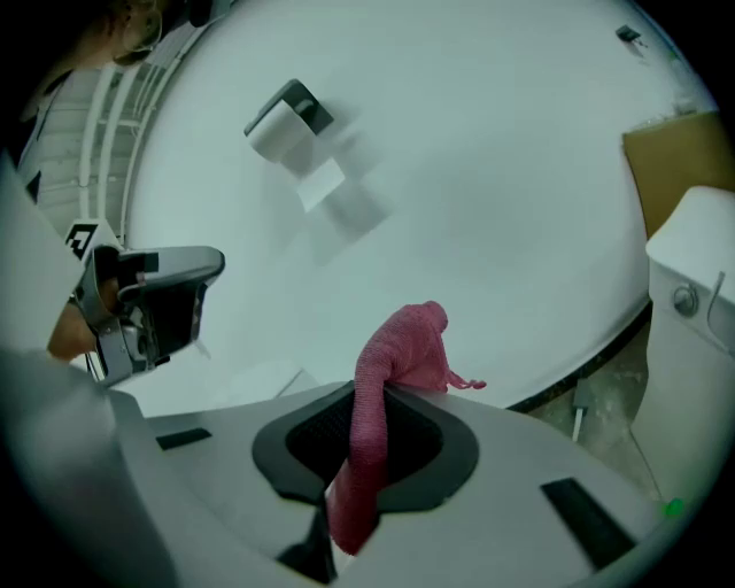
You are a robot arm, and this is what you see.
**Question:** what depth is the spot at pixel [272, 357] at
Report lengths in mm.
**Answer:** Maybe 575 millimeters.

**Question:** what depth is the spot at pixel [255, 256] at
Report lengths in mm.
**Answer:** 454 millimeters from the camera.

**Question:** i need the depth for the spot at pixel [484, 268]
Report lengths in mm.
**Answer:** About 323 millimeters from the camera.

**Question:** Let me know the depth of the spot at pixel [295, 214]. Report lengths in mm.
**Answer:** Estimated at 384 millimeters.

**Question:** Tell me the distance from the viewpoint to the spot at pixel [388, 147]. Report lengths in mm.
**Answer:** 292 millimeters or so.

**Question:** Please tell me the depth of the spot at pixel [405, 188] as seen from the camera. Report lengths in mm.
**Answer:** 314 millimeters.

**Question:** Depth estimate for the spot at pixel [448, 232], please. Report lengths in mm.
**Answer:** Close to 321 millimeters.

**Question:** What is the distance between the spot at pixel [484, 268] and the spot at pixel [295, 214], measured point to point? Report lengths in mm.
**Answer:** About 448 millimeters.

